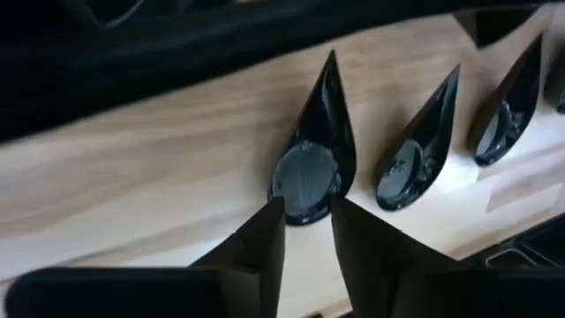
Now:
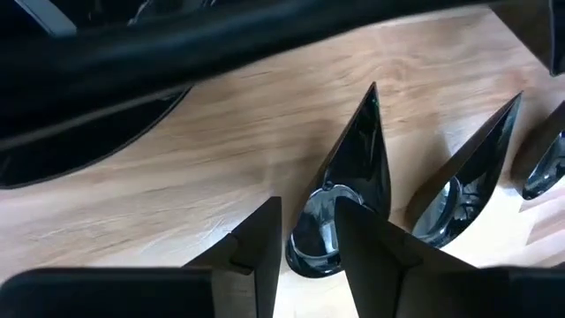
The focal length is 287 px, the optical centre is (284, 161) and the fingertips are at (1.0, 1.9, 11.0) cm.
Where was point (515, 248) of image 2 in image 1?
[476, 215]
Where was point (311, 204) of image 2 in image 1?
[285, 156]
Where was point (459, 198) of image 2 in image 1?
[421, 162]
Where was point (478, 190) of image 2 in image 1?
[433, 152]
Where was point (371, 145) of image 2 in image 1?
[333, 105]
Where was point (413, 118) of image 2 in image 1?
[375, 89]
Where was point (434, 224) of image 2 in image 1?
[400, 186]
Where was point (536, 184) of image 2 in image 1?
[489, 153]
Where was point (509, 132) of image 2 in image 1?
[454, 99]
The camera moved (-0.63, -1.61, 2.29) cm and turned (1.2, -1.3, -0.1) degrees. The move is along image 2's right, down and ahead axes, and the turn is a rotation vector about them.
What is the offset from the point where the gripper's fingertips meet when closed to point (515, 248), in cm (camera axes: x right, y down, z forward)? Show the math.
Same point in image 1: (476, 215)
Lens distortion: small
With the camera's turn undone = (476, 215) rotated by (-1.2, 1.3, 0.1) degrees = (486, 222)
Shift in x = 486 − 515 = -29 px
Pixels from centre = 486 − 284 = 202 px
Depth = (focal length × move right − pixels from centre × move ahead) ÷ shift = (287 × (-0.63) − 202 × 2.29) ÷ (-29) = (-180.81 − 462.58) ÷ (-29) = -643.39 ÷ (-29) = 22.2 cm
Right of the camera ≈ 18.1 cm
Down from the camera ≈ 6.8 cm
Offset = (right, down, depth) − fingertips = (18.1, 6.8, 22.2) − (1.0, 1.9, 11.0) = (17.1, 4.9, 11.2) cm
Would closing now pinch that exact spot? no
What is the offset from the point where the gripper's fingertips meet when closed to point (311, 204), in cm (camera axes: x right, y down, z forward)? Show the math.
Same point in image 1: (285, 156)
Lens distortion: small
With the camera's turn undone = (285, 156) rotated by (-1.2, 1.3, 0.1) degrees = (292, 162)
Shift in y = 162 − 204 = -42 px
Pixels from centre = 162 − 161 = 1 px
Depth = (focal length × move down − pixels from centre × move ahead) ÷ shift = (287 × (-1.61) − 1 × 2.29) ÷ (-42) = (-462.07 − 2.29) ÷ (-42) = -464.36 ÷ (-42) = 11.1 cm
Right of the camera = (x − centre x) × depth ÷ focal length = (311 − 284) × 11.1 ÷ 287 = 1.0 cm
Down from the camera = (y − centre y) × depth ÷ focal length = (204 − 161) × 11.1 ÷ 287 = 1.7 cm
Offset = (right, down, depth) − fingertips = (1.0, 1.7, 11.1) − (1.0, 1.9, 11.0) = (0.0, -0.2, 0.1) cm
Would closing now pinch that exact spot? yes
